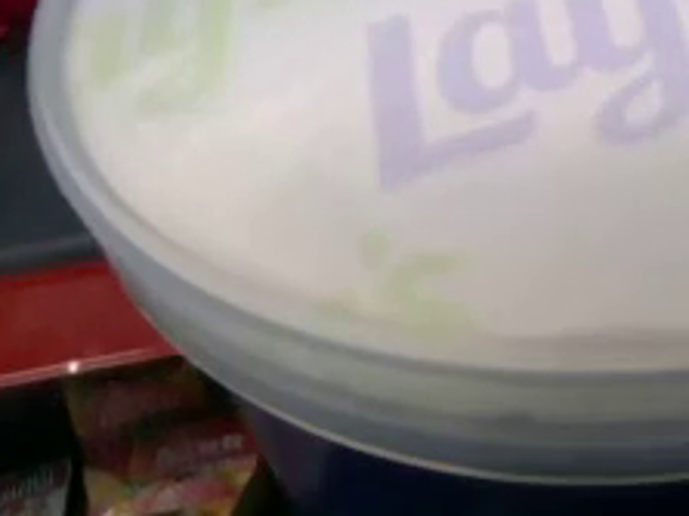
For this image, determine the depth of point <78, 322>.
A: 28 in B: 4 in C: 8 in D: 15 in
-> D
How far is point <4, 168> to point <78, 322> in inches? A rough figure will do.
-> 3 in.
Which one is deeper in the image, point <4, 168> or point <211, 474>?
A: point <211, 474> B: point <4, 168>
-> A
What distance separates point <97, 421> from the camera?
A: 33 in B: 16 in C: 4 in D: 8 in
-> A
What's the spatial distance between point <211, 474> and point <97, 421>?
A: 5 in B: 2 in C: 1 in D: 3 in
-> A
